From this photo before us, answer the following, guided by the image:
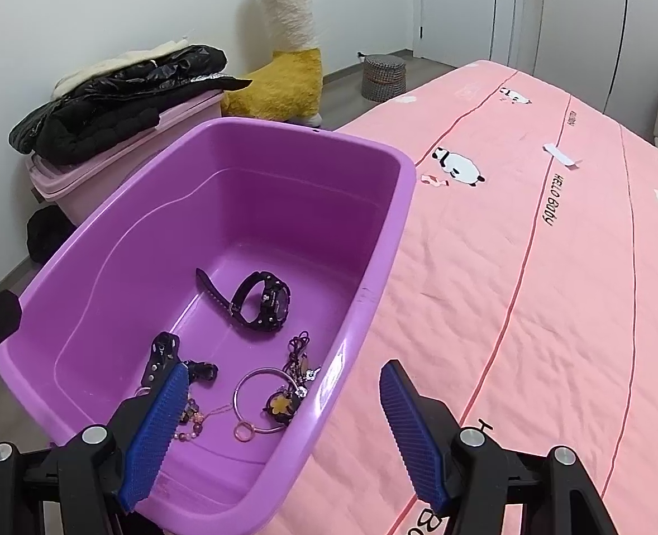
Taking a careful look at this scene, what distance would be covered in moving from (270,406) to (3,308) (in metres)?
0.279

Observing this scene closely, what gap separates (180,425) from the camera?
0.317 meters

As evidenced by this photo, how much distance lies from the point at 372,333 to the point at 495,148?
0.548 m

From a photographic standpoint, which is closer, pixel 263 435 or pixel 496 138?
pixel 263 435

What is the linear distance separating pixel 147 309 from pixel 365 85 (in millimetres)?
1986

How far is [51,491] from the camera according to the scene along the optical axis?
0.050 metres

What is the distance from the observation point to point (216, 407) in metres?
0.334

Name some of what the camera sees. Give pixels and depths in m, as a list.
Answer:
- pink bedspread (561, 297): 0.434 m

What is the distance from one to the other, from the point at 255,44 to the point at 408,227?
1.599 metres

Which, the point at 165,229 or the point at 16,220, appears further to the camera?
the point at 16,220

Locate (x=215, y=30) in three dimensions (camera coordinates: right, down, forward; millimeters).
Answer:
(-500, -1156, 1300)

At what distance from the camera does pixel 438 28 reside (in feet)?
7.551

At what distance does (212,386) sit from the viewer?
34.8cm

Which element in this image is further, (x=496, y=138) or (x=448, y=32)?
(x=448, y=32)

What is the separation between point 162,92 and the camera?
0.871m

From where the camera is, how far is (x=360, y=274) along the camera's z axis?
44.0cm

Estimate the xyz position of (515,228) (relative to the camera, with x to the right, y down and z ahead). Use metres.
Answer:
(0.318, -0.068, 0.519)

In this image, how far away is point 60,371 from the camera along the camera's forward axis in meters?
0.228
